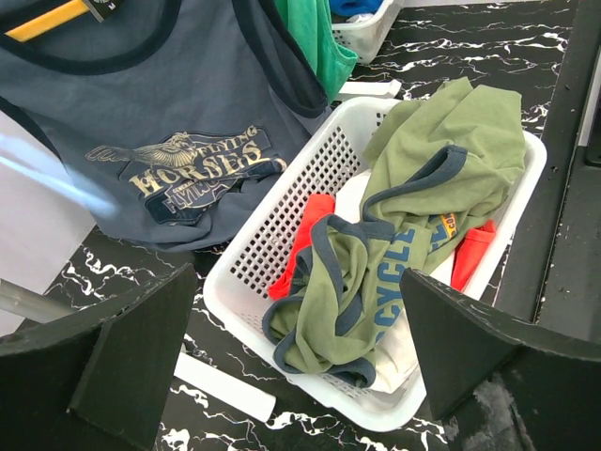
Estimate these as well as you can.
1. Give me the depth of the surface at (207, 208). Give it in inches. Round it. Tell me briefly.
22 inches or so.
2. The surface at (123, 64) and the surface at (385, 411): which of them is farther from the lens? Tell me briefly.
The surface at (123, 64) is further.
3. How much further from the camera does the surface at (262, 139) appear to be than the surface at (208, 28) in inches? Round it. Tell me briefly.
by 5 inches
4. How much is the distance from the surface at (385, 411) to the surface at (208, 28) in inches? Round it. Tell me briefly.
Just about 16 inches.
5. Guess how far the surface at (254, 40) is from the lens. Give it in inches. Round it. Tell me briefly.
Roughly 16 inches from the viewpoint.
6. Please tell me the depth of the surface at (89, 170) as seen from the camera. Give it in inches. Round it. Tell me briefly.
It's 18 inches away.
